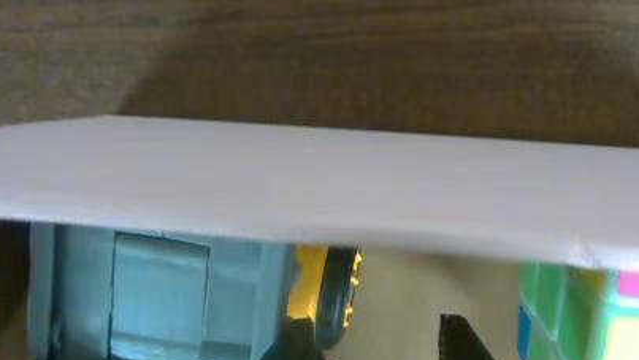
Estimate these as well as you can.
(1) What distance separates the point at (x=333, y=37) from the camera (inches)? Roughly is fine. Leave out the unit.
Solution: 6
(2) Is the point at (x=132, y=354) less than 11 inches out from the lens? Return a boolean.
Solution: True
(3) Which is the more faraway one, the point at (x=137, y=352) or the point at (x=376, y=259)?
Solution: point at (x=376, y=259)
